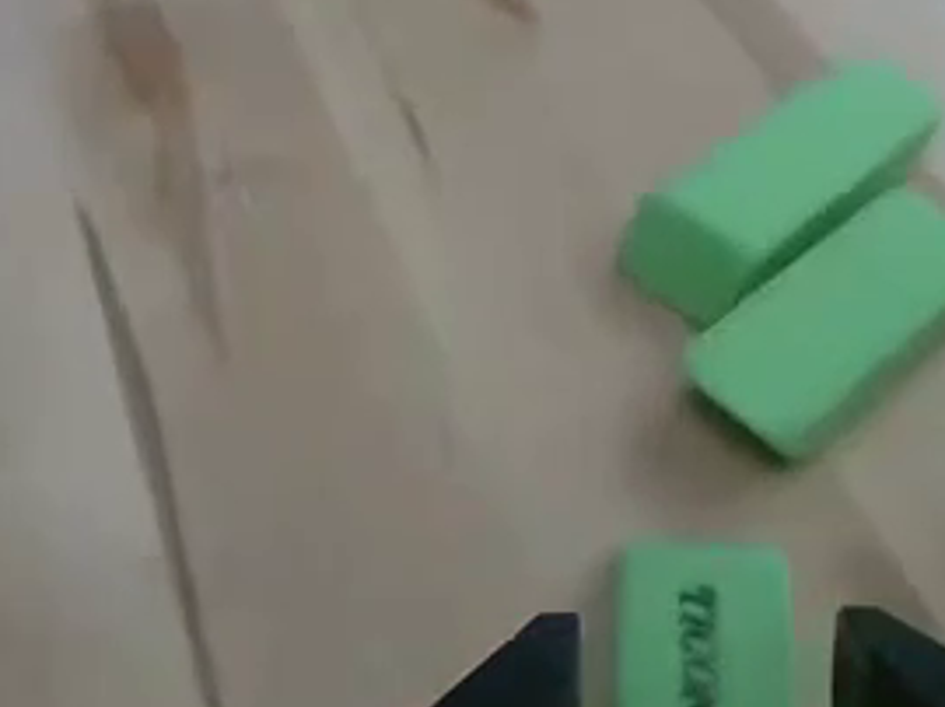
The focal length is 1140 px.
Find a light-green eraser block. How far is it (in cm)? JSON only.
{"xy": [862, 306], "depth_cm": 15.8}
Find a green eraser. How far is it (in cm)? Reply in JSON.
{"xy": [740, 211], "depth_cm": 16.7}
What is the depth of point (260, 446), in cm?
15.3
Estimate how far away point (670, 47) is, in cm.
20.8
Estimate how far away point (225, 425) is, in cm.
15.5
